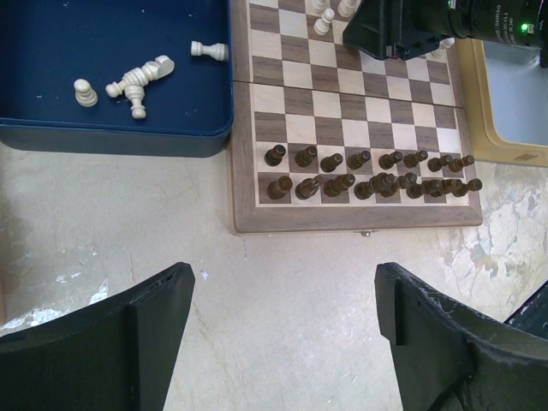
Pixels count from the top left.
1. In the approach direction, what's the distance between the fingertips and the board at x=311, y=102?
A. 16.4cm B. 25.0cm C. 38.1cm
B
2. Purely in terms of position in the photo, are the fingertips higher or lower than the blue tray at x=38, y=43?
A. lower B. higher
A
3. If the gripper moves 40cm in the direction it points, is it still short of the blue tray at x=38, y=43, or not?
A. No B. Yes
A
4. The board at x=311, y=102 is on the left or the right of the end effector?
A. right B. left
A
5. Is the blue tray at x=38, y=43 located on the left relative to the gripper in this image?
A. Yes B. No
A
